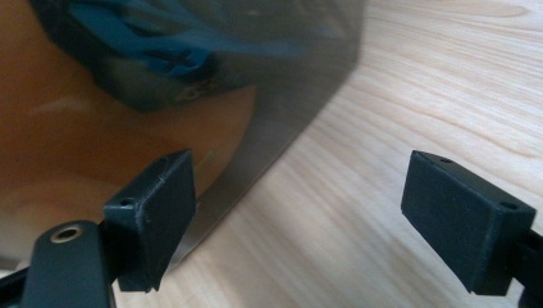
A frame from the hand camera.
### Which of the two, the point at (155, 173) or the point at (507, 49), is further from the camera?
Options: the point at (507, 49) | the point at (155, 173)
the point at (507, 49)

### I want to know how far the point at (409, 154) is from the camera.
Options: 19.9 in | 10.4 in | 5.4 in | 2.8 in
5.4 in

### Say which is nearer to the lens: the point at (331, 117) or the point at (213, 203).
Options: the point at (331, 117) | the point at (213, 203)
the point at (213, 203)

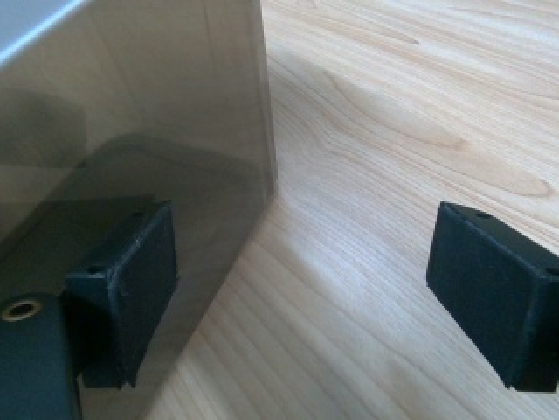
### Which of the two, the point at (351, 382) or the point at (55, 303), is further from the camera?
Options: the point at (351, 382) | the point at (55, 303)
the point at (351, 382)

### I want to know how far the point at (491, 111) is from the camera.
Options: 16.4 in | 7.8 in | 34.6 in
7.8 in

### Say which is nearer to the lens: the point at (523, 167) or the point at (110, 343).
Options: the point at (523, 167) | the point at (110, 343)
the point at (110, 343)

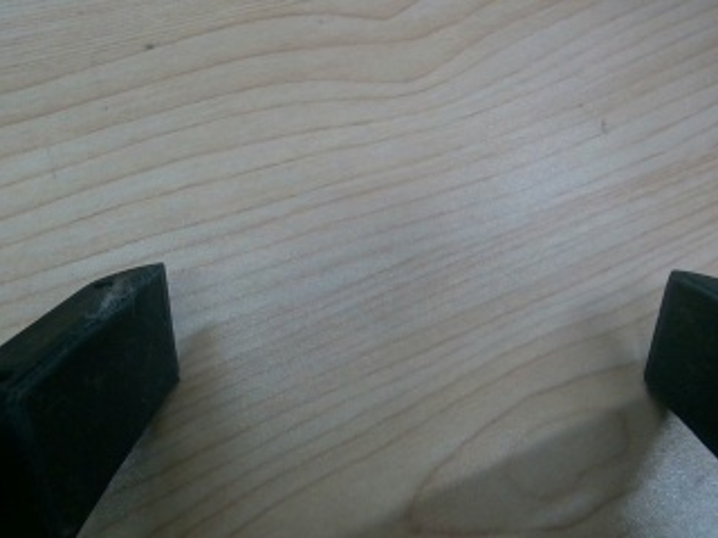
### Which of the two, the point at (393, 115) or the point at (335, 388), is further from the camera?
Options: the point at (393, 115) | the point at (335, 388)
the point at (393, 115)

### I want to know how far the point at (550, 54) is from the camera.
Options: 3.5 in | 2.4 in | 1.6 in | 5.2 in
5.2 in

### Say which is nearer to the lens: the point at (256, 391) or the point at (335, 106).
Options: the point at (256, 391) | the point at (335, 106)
the point at (256, 391)

